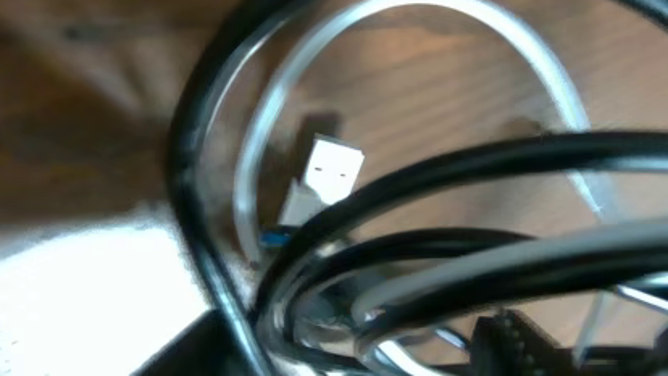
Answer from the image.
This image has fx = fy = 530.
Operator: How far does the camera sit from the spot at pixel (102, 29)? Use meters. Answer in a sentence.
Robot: The distance from the camera to the spot at pixel (102, 29) is 0.090 m.
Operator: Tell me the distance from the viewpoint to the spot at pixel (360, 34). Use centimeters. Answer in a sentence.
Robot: The spot at pixel (360, 34) appears at a camera distance of 11.9 cm.
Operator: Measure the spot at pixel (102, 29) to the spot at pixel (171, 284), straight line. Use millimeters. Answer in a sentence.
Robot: The 3D distance between the spot at pixel (102, 29) and the spot at pixel (171, 284) comes to 58 mm.
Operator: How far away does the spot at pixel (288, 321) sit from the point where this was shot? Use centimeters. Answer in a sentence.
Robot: Looking through the camera, the spot at pixel (288, 321) is about 10.5 cm away.
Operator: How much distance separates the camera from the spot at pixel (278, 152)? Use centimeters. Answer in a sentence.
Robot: From the lens, the spot at pixel (278, 152) is about 12.1 cm away.
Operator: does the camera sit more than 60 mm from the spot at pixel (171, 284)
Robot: yes
